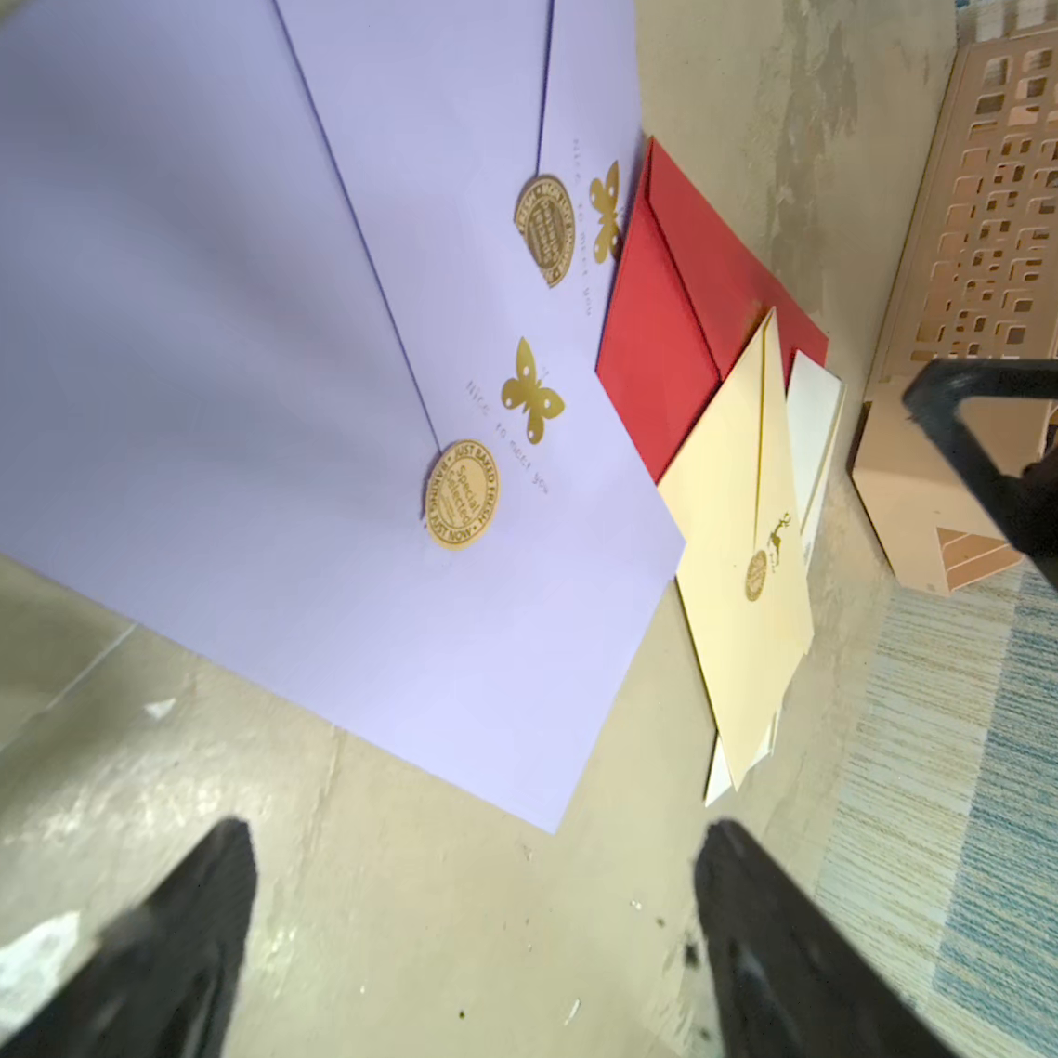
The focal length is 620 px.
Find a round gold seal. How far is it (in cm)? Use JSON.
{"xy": [467, 480], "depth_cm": 15.1}
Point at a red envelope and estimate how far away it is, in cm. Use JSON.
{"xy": [696, 291], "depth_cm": 22.0}
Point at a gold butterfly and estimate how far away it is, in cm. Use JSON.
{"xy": [523, 395], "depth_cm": 16.1}
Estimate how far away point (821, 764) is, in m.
0.529
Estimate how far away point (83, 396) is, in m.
0.091
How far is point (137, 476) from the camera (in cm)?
9.8
